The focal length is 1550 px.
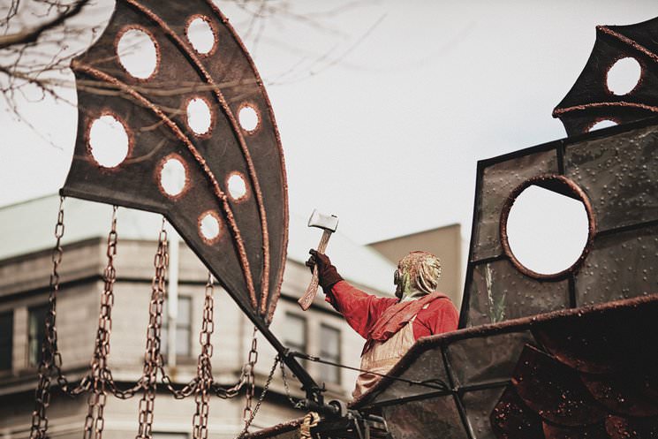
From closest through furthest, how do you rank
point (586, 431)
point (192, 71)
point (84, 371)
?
point (586, 431), point (192, 71), point (84, 371)

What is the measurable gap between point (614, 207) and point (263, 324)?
3.48m

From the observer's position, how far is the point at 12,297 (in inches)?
1533

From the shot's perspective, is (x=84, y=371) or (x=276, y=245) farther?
(x=84, y=371)

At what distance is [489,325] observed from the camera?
41.3 ft

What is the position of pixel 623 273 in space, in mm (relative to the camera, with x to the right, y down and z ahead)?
(2378, 434, 12492)

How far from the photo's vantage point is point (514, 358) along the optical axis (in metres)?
12.6

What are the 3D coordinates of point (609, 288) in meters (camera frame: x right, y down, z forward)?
(2.27, 0.56, 12.54)

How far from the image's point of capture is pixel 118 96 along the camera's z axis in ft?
44.8

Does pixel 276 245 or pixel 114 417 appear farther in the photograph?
pixel 114 417

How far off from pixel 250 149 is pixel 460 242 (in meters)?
24.6

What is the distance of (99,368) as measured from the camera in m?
13.4

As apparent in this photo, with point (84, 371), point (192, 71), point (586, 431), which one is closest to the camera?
point (586, 431)

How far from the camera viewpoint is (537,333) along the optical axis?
40.7ft

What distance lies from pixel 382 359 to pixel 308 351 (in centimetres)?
2579

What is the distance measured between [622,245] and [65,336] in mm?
27029

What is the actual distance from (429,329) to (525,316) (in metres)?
1.36

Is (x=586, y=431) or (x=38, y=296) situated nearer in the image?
(x=586, y=431)

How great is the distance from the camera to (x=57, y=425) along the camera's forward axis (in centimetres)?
3722

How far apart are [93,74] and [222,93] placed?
6.41ft

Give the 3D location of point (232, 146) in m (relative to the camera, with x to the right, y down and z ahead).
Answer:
(-0.92, -0.70, 14.80)

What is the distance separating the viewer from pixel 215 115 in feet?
48.1

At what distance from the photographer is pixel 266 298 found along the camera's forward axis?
14.6 metres
